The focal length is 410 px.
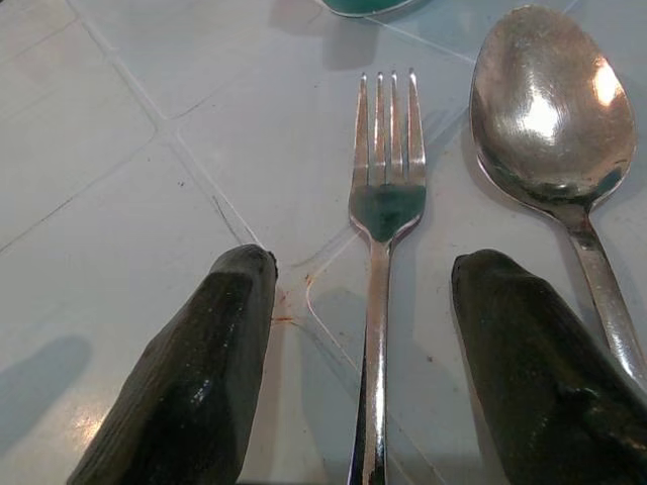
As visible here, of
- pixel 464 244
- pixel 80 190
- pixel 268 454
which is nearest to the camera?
pixel 268 454

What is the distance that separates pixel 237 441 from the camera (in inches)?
2.97

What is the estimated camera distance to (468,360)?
0.089 m

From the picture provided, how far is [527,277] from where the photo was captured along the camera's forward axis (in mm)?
82

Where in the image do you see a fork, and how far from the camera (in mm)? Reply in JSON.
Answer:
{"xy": [379, 252], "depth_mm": 108}

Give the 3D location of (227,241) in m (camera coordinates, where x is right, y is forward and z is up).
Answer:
(-0.029, 0.126, -0.002)

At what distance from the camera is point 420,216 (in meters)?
0.112

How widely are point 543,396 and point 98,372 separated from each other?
0.350ft

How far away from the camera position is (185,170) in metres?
0.151

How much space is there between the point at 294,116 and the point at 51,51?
0.656 feet

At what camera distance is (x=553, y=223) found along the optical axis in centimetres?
10.4

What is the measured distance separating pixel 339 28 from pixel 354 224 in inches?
4.32

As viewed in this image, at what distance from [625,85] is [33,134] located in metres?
0.241

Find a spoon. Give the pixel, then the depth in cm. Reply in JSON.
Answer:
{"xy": [552, 111], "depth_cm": 10.9}

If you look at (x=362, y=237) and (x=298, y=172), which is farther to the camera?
(x=298, y=172)

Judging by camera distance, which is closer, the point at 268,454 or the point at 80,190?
the point at 268,454

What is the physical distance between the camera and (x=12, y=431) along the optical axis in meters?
0.105

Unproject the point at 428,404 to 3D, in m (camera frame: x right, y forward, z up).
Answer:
(0.022, 0.086, -0.036)

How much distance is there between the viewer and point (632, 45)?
0.134 m
